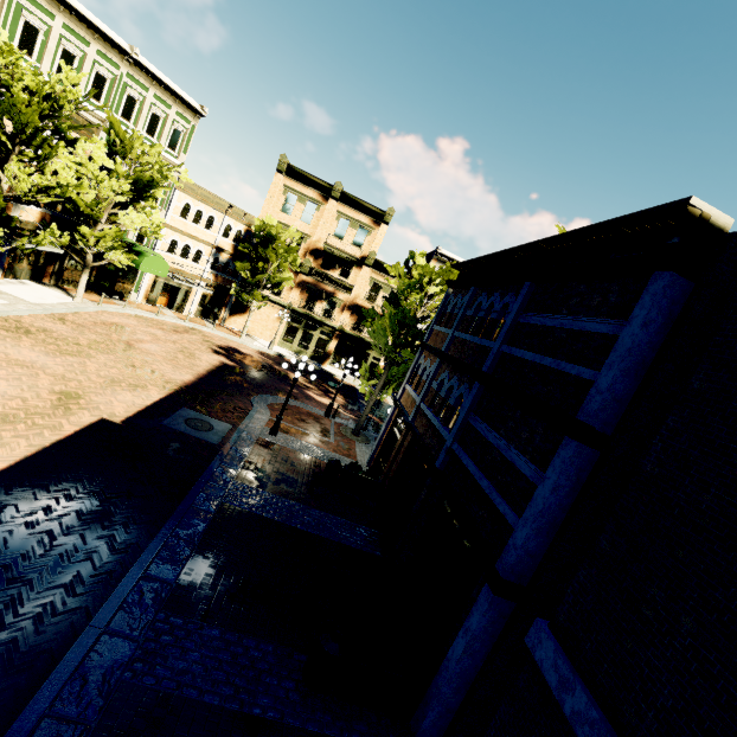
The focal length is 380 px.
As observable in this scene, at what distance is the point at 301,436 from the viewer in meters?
17.4

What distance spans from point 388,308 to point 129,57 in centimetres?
2066

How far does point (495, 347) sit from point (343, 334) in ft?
87.4

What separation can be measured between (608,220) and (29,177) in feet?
62.2

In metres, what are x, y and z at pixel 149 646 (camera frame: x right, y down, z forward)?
(-3.58, 4.55, 6.23)

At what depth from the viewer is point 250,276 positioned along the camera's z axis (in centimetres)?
3120

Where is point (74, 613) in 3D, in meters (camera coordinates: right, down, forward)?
(-4.93, 4.09, 6.35)

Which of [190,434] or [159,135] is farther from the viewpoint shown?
[159,135]

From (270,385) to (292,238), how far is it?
46.8 ft

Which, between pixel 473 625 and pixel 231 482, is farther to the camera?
pixel 231 482

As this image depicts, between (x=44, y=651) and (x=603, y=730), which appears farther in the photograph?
(x=44, y=651)

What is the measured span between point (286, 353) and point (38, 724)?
29812 millimetres

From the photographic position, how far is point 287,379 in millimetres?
26250

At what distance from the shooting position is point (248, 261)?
1304 inches

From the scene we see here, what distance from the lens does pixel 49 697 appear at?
5.09 meters

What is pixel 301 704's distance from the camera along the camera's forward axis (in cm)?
638

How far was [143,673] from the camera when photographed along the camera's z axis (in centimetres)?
583

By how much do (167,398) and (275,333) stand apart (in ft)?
57.1

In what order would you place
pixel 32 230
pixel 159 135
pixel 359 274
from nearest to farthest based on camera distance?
pixel 32 230
pixel 159 135
pixel 359 274

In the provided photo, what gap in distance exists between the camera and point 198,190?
28.2 meters

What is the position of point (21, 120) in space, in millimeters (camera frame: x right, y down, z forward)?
(-12268, -8792, 13373)

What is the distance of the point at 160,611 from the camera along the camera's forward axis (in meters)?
6.84

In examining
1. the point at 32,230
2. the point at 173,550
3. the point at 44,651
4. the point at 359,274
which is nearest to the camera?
the point at 44,651
